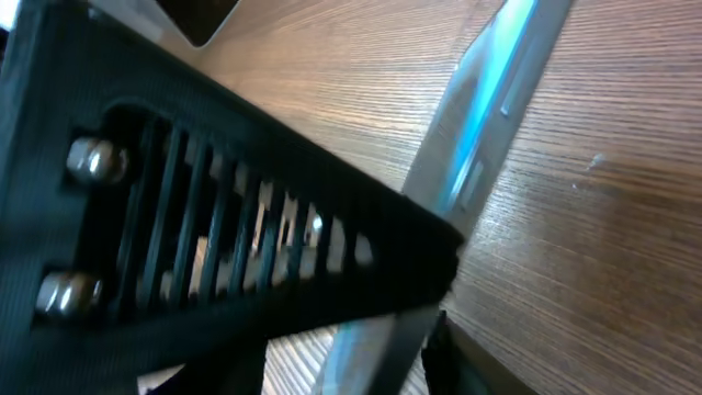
Between the spot at x=246, y=81 and the spot at x=510, y=353, what's closest to the camera? Answer: Going with the spot at x=510, y=353.
Camera distance of the spot at x=140, y=87? Answer: About 53 mm.
From where this photo was taken, how far away is the spot at x=190, y=80? Answer: About 55 mm from the camera.
Can you tell if the spot at x=470, y=267 is closer to the camera than the spot at x=365, y=153? True or false? Answer: true
How far into the scene is the spot at x=600, y=185, counting from the camera? Answer: Roughly 151 mm from the viewpoint.
